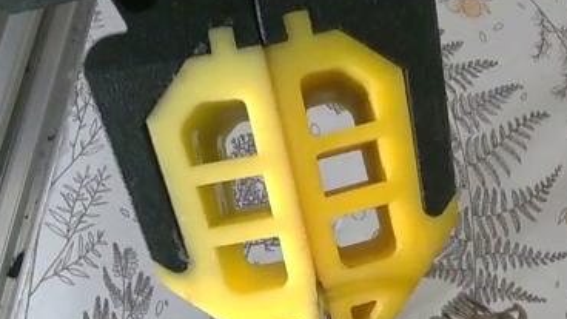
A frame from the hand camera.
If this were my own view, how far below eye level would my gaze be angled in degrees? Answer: around 67 deg
